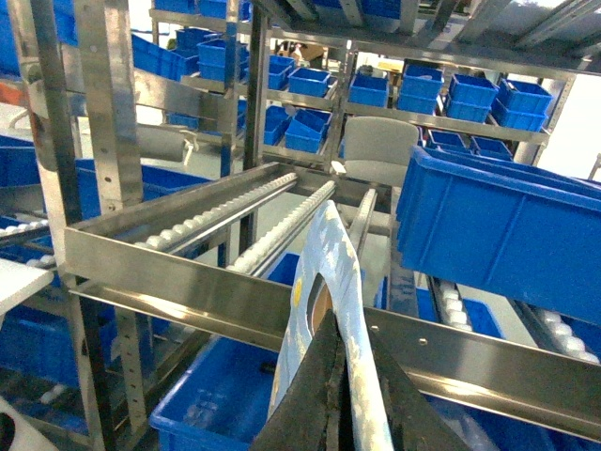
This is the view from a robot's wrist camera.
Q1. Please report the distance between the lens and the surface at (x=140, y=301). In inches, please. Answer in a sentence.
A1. From the lens, the surface at (x=140, y=301) is about 21.8 inches away.

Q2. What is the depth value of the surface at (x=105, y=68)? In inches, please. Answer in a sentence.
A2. The estimated depth of the surface at (x=105, y=68) from the camera is 22.2 inches.

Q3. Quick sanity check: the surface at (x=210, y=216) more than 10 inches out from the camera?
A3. yes

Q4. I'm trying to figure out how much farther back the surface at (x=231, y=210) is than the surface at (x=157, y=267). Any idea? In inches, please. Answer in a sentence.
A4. From the viewpoint, the surface at (x=231, y=210) is farther than the surface at (x=157, y=267) by approximately 13.9 inches.

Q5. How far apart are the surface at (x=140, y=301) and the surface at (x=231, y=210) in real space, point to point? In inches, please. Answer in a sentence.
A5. distance from the surface at (x=140, y=301) to the surface at (x=231, y=210) is roughly 14.2 inches

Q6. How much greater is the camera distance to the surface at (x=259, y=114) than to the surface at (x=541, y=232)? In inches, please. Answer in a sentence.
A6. Relative to the surface at (x=541, y=232), the surface at (x=259, y=114) is further back by 25.9 inches.

